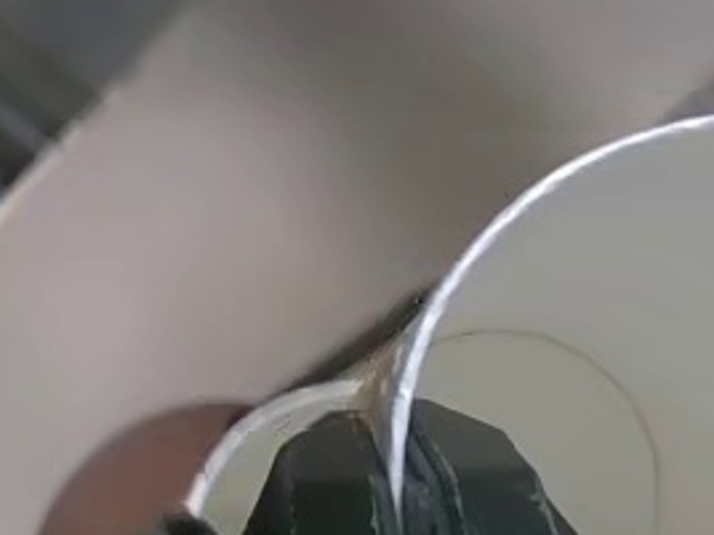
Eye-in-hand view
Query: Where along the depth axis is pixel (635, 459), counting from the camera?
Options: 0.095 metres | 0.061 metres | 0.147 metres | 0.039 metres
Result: 0.147 metres
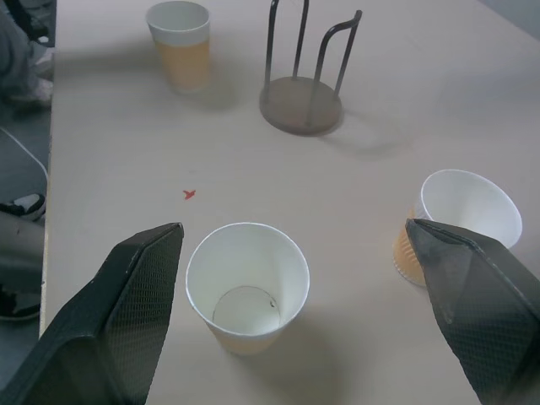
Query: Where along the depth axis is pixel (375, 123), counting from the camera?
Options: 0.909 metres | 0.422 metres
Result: 0.422 metres
